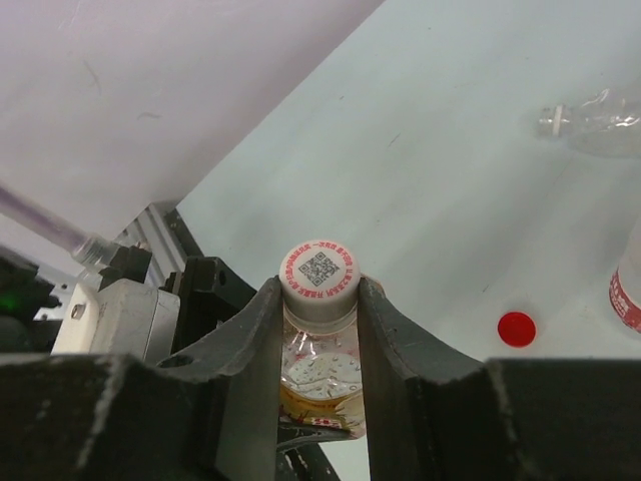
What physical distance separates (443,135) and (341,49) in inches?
11.21

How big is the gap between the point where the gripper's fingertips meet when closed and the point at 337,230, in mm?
364

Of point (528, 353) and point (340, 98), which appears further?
point (340, 98)

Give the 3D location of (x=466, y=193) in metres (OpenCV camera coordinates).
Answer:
(0.163, -0.057, 0.452)

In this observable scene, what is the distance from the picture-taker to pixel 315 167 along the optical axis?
57.5 centimetres

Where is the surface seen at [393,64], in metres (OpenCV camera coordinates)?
(0.104, -0.273, 0.596)

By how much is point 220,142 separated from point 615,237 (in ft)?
2.012

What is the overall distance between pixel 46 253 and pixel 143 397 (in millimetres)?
791

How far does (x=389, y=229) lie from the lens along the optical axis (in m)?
0.478

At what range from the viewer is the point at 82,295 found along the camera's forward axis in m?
0.139

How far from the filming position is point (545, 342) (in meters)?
0.355

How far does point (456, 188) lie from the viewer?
461 mm

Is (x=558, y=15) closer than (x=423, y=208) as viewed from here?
No

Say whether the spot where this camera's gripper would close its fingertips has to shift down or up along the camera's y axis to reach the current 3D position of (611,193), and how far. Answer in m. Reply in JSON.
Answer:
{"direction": "up", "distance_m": 0.065}

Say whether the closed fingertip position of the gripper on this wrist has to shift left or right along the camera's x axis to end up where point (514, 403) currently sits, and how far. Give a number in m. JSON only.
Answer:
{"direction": "right", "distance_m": 0.017}

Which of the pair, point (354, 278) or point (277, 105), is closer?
point (354, 278)

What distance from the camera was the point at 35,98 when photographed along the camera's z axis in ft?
1.751

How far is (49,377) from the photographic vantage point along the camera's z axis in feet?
0.110

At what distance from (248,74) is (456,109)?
36.4 cm

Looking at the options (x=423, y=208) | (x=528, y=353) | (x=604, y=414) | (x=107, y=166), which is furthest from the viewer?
(x=107, y=166)

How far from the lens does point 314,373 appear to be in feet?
0.554

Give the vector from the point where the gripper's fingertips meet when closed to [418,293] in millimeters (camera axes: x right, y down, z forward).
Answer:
(103, 38, 279)

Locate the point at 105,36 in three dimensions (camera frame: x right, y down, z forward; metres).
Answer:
(-0.302, -0.285, 0.534)

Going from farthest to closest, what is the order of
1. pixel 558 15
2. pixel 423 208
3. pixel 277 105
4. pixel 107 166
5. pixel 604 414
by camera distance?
pixel 277 105, pixel 107 166, pixel 558 15, pixel 423 208, pixel 604 414

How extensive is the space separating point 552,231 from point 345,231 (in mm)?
233

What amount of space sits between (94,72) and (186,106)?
139 millimetres

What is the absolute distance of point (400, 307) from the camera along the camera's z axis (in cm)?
43.2
